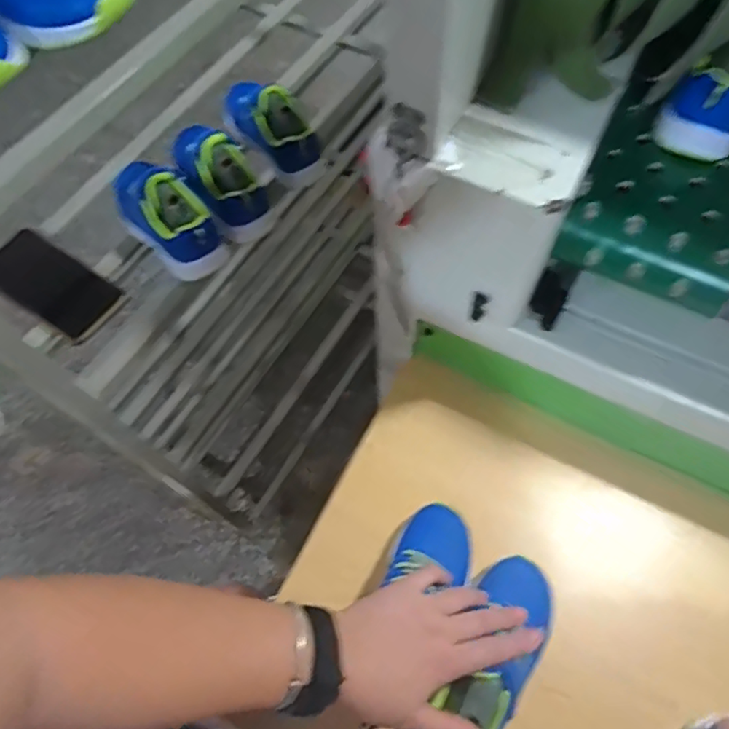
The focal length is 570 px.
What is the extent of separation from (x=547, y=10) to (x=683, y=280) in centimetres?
22.9

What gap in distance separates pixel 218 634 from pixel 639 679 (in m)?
0.412

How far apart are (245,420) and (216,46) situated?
2.792ft

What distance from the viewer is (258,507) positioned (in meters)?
1.202

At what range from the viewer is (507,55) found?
43.4 cm

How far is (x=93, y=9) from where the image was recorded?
41.0cm

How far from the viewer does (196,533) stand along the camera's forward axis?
1.306 metres

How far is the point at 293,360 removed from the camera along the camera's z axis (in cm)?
142.2

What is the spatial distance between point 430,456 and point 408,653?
0.243 meters

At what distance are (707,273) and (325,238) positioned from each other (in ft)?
3.009

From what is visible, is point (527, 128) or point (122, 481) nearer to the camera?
point (527, 128)

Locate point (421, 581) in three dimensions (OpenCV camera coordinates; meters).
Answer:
(0.048, 0.180, 0.480)

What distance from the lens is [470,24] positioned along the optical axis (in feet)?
1.186

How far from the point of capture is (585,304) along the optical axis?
542 mm

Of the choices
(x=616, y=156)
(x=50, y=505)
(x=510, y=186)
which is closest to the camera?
(x=510, y=186)

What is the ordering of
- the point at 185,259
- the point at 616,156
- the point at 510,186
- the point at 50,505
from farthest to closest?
the point at 50,505 → the point at 185,259 → the point at 616,156 → the point at 510,186

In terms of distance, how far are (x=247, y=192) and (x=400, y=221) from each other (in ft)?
0.638

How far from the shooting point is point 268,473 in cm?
131.0

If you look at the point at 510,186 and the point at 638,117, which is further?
the point at 638,117

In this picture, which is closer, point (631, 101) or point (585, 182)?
point (585, 182)

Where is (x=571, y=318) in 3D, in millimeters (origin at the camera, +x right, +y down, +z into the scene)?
(197, -44, 535)

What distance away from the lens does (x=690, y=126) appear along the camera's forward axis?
469 mm

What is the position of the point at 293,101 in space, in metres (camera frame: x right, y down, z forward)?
(-0.080, -0.296, 0.637)
